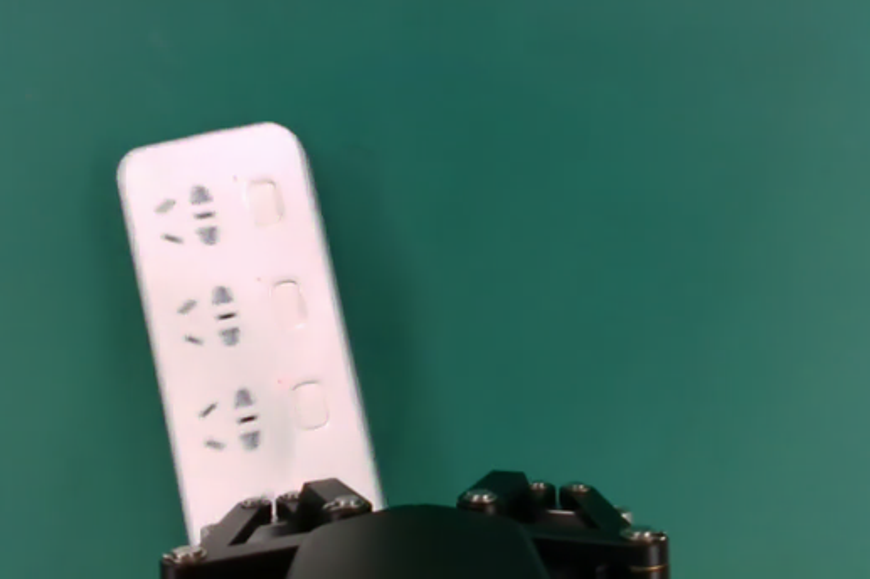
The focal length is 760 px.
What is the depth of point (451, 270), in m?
0.338
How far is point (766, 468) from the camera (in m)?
0.330
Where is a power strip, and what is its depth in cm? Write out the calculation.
Position in the image: (249, 342)
Endpoints: (152, 347), (340, 310)
Apparent span = sqrt((340 - 152)**2 + (347 - 310)**2) = 192 px
Physical span ~ 7.7 cm
Distance = focal length * physical span / apparent span = 760 * 7.7 / 192 = 30.5 cm
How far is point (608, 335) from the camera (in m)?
0.336
